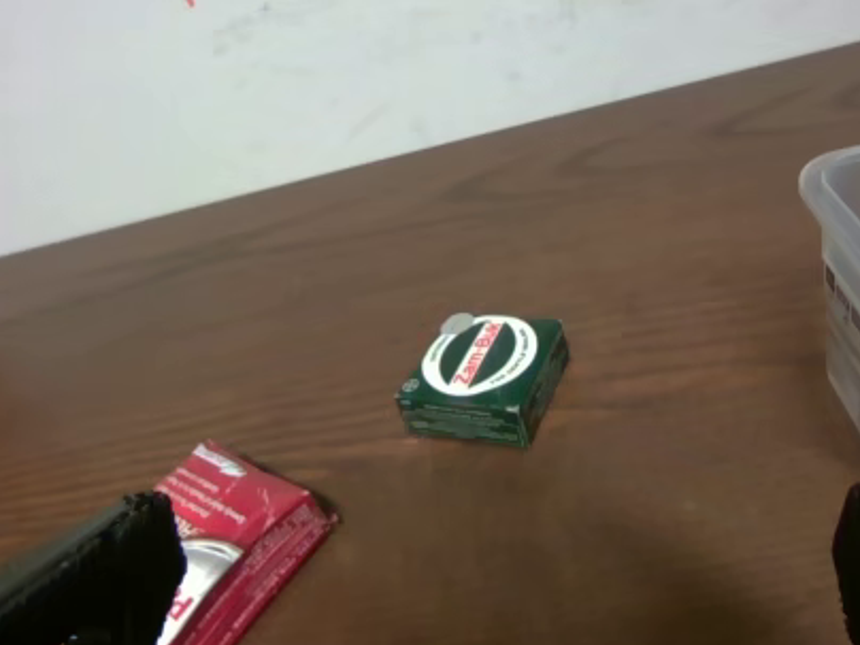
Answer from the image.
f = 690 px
The small green box measures 65 mm across.
Straight-line distance, the red packet @ column 256, row 524 to the small green box @ column 477, row 390: 106 mm.
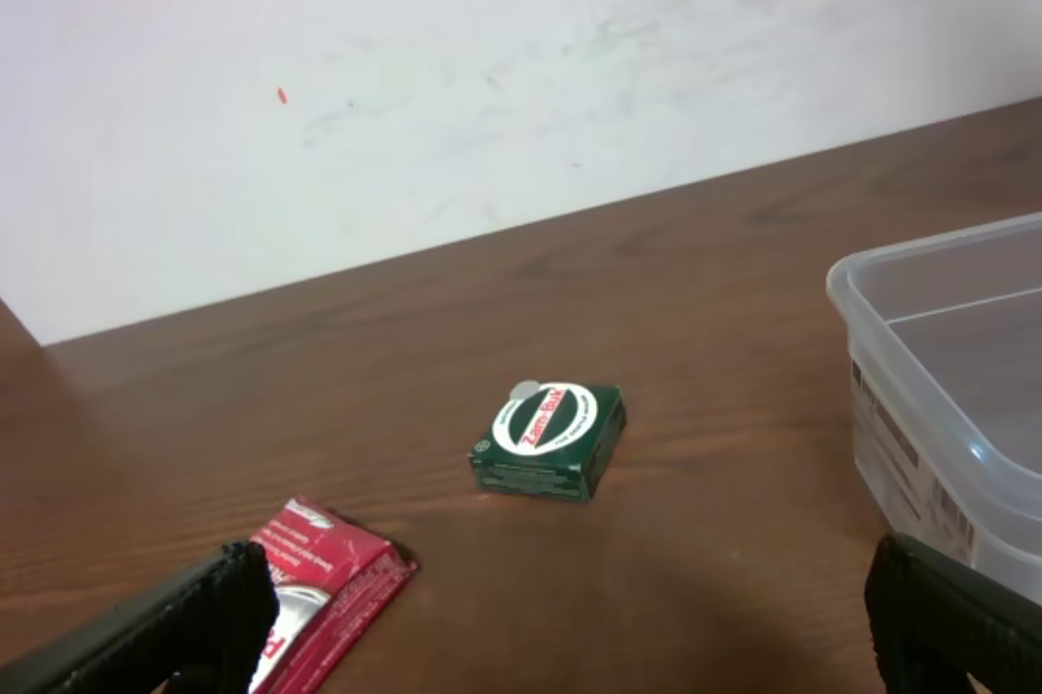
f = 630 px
Straight-line distance, the small green box @ column 539, row 455 to the red packet @ column 338, row 567: 103 mm.
